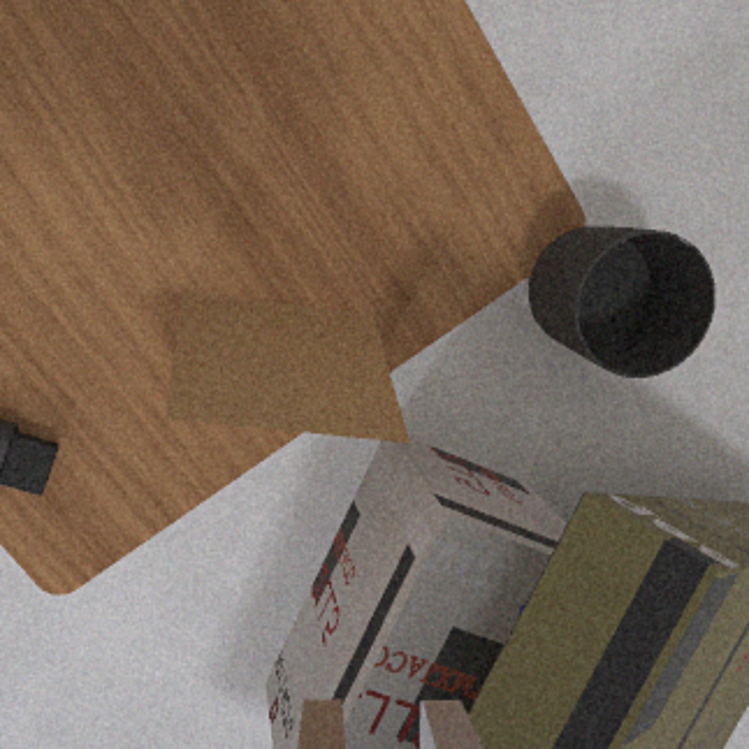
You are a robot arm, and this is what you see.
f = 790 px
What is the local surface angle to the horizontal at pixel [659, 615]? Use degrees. 52
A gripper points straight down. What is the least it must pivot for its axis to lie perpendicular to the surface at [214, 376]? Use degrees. 71
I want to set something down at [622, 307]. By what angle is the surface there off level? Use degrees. 0
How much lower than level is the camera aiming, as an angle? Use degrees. 71
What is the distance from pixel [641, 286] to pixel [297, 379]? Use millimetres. 142
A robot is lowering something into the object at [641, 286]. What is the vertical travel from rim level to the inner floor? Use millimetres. 37
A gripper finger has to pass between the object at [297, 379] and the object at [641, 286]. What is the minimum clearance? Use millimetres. 59
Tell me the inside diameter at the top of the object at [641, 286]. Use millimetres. 47
